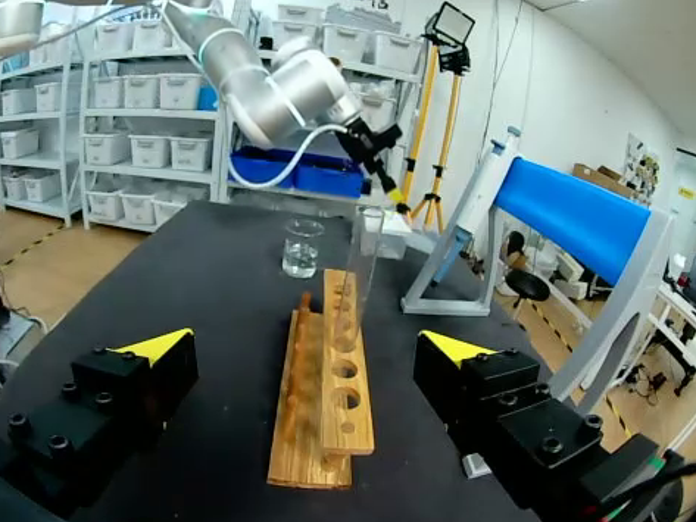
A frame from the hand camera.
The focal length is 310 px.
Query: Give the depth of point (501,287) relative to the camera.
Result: 2.268 m
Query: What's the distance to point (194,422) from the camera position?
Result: 0.238 m
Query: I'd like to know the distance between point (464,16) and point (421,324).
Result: 1.797 m
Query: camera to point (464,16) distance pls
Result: 1.295 m
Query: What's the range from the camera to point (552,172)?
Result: 0.273 m
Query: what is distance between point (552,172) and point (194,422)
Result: 0.437 m
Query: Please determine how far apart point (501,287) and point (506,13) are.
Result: 2.404 m
